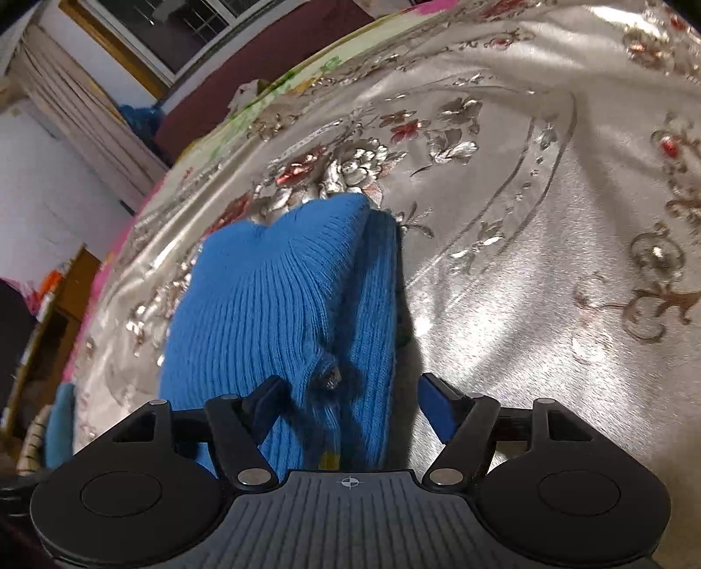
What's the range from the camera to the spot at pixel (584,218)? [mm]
Approx. 133 mm
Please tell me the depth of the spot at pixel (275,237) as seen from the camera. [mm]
Approx. 225 mm
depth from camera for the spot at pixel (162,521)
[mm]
Approx. 40 mm
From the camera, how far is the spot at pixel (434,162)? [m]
Approx. 0.24 m
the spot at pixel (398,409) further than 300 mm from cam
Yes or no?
No
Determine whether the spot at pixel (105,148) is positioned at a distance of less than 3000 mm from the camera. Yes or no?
Yes
